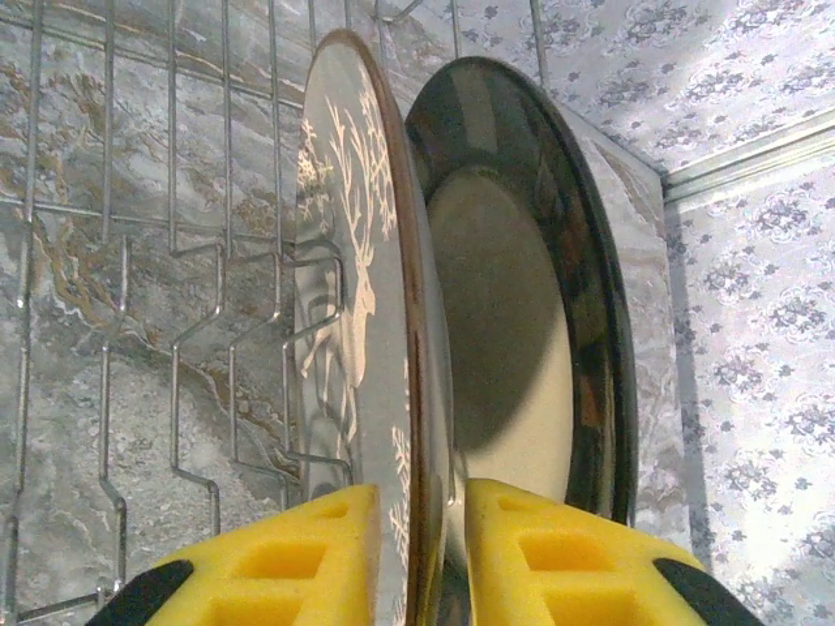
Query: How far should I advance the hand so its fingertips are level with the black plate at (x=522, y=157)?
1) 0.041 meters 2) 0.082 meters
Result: 2
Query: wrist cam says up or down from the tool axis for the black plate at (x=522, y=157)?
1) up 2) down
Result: 1
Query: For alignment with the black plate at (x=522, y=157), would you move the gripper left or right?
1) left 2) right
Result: 2
